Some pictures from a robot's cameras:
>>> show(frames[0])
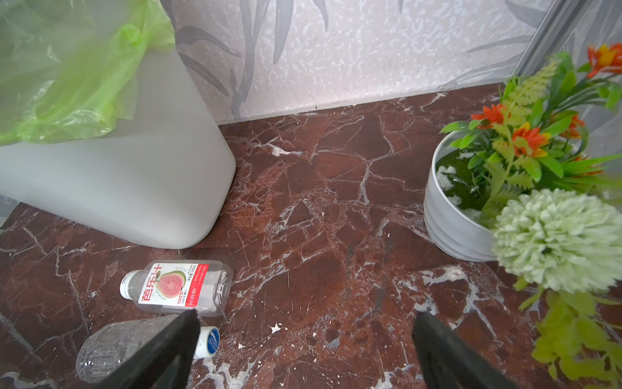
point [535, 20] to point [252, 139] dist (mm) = 532
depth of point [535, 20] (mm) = 363
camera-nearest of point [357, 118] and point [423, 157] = point [423, 157]
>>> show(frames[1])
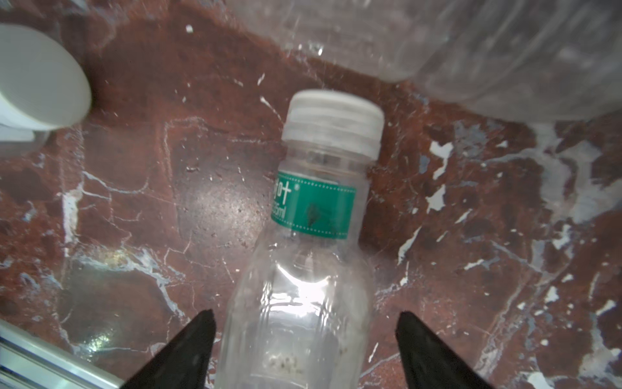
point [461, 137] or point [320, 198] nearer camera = point [320, 198]
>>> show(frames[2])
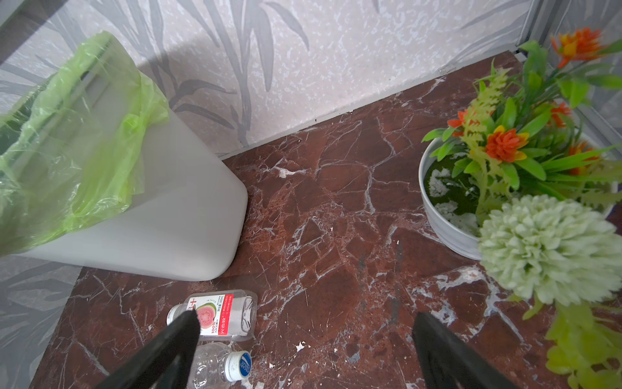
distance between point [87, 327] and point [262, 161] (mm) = 550
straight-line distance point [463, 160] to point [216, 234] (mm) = 344
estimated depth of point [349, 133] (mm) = 437
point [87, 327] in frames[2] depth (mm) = 513
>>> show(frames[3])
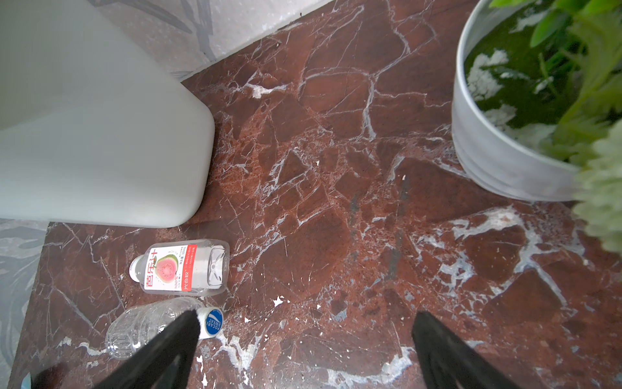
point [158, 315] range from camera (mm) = 259
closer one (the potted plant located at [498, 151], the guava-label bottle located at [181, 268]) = potted plant
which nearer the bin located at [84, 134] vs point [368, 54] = bin located at [84, 134]
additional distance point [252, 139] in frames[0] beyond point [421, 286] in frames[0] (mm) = 202
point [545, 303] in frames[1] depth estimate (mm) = 121
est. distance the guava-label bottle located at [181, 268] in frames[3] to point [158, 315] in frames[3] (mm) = 54
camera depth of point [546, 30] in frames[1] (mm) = 94
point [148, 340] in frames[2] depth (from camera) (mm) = 421
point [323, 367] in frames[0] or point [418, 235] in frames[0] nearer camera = point [323, 367] in frames[0]
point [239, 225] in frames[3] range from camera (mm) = 309
